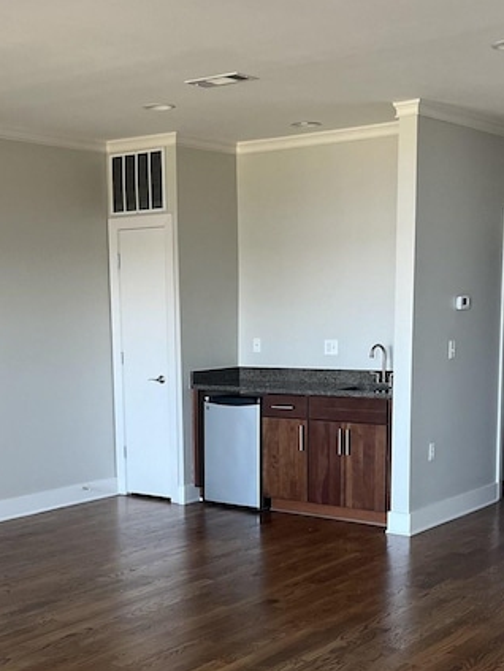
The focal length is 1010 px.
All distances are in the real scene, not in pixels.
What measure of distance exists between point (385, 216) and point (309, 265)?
2.27ft

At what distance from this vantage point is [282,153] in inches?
304

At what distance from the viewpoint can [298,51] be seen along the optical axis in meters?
4.87

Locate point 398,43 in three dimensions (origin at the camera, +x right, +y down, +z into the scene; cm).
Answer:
(65, -129, 480)

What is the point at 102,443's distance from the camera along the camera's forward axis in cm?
763

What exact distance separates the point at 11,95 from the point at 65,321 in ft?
6.58

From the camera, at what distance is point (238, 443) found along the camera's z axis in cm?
717

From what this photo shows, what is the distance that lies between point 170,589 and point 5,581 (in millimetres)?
930

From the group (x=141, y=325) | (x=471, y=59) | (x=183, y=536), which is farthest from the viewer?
(x=141, y=325)

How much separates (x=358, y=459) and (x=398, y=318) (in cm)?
99

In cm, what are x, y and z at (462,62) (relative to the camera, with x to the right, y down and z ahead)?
(102, -132, 527)

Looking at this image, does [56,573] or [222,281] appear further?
[222,281]

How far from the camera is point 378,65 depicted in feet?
17.2

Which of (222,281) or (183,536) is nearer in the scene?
(183,536)

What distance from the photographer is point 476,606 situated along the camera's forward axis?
4.89 meters

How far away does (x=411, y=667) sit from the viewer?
4.08 meters

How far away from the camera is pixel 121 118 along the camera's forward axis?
6561 millimetres

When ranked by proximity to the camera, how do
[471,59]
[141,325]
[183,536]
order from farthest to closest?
[141,325] > [183,536] > [471,59]

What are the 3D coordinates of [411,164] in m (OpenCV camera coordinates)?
(0.94, -1.00, 6.31)

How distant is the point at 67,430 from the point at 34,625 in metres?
2.83

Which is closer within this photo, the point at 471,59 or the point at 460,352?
the point at 471,59

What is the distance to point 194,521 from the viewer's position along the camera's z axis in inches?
268

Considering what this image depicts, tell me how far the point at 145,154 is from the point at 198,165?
1.30ft
